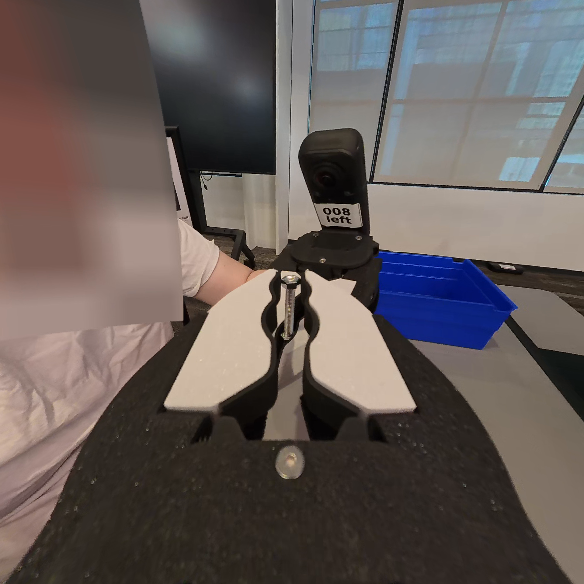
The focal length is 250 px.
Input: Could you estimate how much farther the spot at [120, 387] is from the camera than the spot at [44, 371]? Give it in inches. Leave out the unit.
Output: 2.8
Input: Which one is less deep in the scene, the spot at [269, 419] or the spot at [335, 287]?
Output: spot at [335, 287]
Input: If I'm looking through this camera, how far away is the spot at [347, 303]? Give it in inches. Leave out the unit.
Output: 4.0
